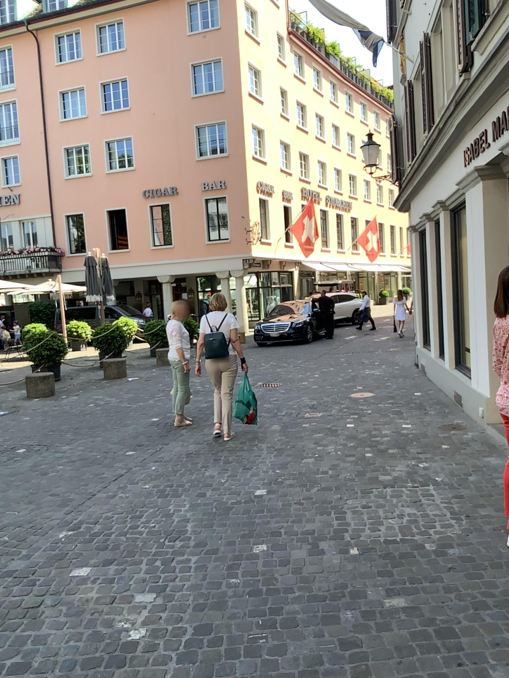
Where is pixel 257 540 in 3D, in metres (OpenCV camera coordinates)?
(0.01, 1.30, 3.62)

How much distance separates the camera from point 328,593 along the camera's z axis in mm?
2906

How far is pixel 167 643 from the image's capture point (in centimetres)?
261

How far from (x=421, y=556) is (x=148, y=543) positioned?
5.67ft

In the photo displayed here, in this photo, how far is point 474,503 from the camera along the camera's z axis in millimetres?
3926

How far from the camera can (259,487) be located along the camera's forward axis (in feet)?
15.1

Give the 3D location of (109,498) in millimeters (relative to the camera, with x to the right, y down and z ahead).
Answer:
(-1204, 1320, 4641)

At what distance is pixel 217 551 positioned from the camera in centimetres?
352

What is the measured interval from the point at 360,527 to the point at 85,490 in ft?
8.08

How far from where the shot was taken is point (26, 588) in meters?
3.22

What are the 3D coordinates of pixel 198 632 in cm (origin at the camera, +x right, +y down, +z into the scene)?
(-27, 140, 267)

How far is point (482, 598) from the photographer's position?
274 cm

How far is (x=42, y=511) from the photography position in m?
4.43

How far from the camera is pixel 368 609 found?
2730mm
